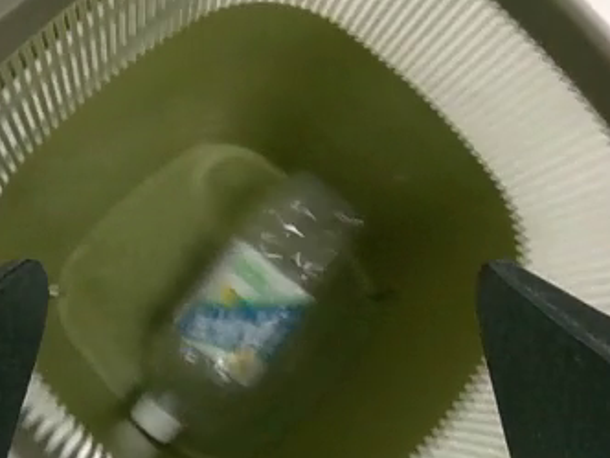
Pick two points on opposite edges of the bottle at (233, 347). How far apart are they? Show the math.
Physical size ~ 21.1 cm
Opposite edges: (177, 446), (327, 186)
Size in pixels = sqrt((327 - 177)**2 + (446 - 186)**2) = 300 px
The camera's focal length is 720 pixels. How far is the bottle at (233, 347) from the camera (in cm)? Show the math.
Depth = focal length * physical size / size in pixels = 720 * 21.1 / 300 = 50.6 cm
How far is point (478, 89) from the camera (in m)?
0.340
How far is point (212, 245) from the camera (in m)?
0.537
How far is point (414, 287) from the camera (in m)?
0.478
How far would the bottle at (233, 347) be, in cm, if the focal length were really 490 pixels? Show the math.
Depth = focal length * physical size / size in pixels = 490 * 21.1 / 300 = 34.5 cm
